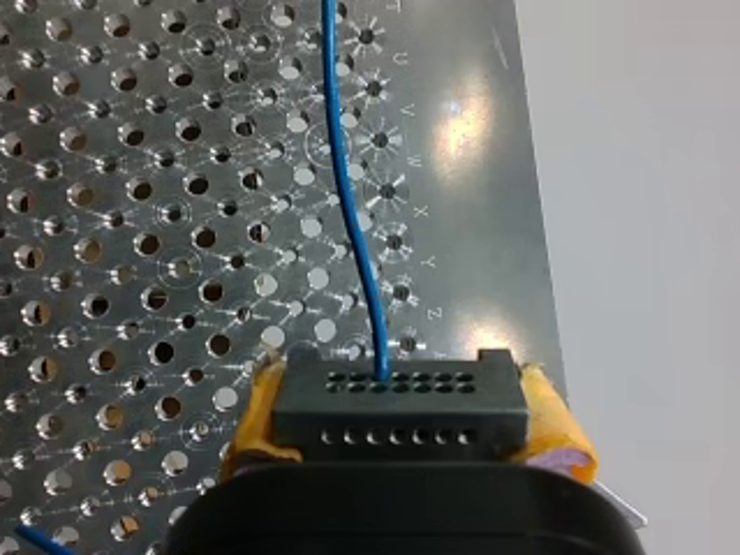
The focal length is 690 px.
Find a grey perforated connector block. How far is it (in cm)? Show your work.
Pixel: (445, 412)
Endpoints: (276, 404), (523, 404)
Span in the image = 523 - 276 = 247 px
Actual span ≈ 3.9 cm
Distance from the camera = focal length * actual span / span in the image = 690 * 3.9 / 247 = 10.9 cm
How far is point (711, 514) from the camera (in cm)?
29.6
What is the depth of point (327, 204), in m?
0.263
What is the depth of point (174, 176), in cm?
25.5
